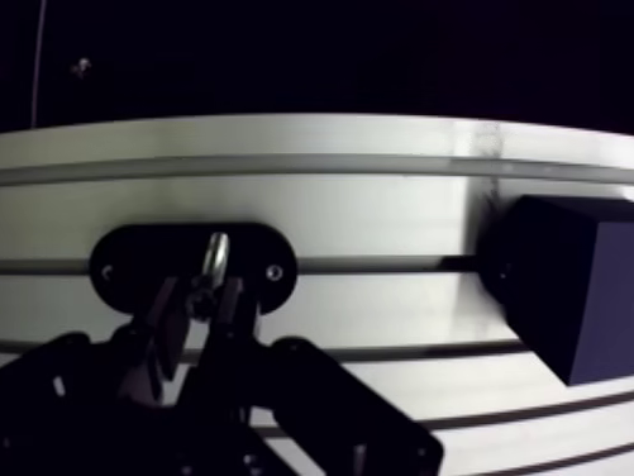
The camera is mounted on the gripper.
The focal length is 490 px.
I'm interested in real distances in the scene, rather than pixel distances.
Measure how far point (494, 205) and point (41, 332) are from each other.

around 25.8 centimetres

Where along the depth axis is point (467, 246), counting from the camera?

around 24.4 centimetres

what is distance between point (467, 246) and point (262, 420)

around 14.6 centimetres

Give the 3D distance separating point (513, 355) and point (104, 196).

around 24.1 centimetres

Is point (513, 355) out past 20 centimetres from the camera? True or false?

true

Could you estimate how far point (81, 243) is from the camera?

around 23.1 centimetres

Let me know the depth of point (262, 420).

around 25.5 centimetres

